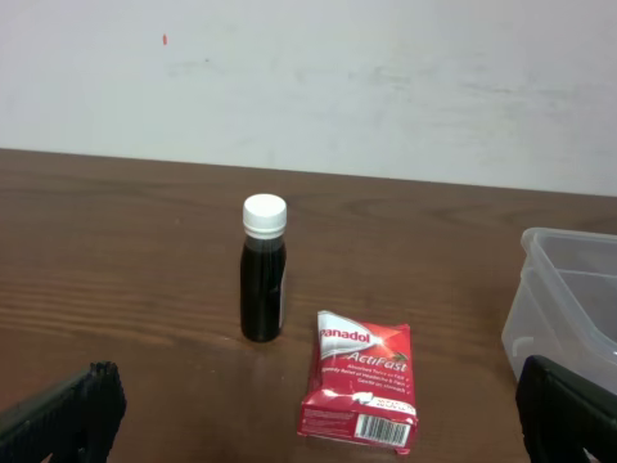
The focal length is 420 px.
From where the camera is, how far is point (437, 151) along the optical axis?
1.901 feet

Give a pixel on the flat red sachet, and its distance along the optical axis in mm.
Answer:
(360, 378), 259 mm

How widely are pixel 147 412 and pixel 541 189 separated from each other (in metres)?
0.586

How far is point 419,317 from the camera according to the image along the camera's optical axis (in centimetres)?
36.4

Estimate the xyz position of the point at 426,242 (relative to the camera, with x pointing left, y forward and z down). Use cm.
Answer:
(-13.2, 47.0, 1.2)

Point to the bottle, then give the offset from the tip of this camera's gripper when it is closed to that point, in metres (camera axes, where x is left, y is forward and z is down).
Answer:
(262,269), offset (0.031, 0.197, -0.008)

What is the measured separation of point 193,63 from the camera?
527mm

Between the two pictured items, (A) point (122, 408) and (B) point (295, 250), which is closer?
(A) point (122, 408)

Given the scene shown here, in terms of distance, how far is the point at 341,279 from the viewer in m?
0.401

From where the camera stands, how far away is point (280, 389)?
0.290m

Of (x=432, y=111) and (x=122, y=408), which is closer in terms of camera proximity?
(x=122, y=408)

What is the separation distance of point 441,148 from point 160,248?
391mm

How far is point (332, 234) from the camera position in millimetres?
469

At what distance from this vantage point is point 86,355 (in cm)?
30.2

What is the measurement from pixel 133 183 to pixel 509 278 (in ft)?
1.523

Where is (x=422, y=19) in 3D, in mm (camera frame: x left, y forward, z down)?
(-135, 493, -252)

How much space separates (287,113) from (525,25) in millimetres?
307

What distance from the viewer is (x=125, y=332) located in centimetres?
32.4

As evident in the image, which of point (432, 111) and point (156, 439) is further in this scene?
point (432, 111)
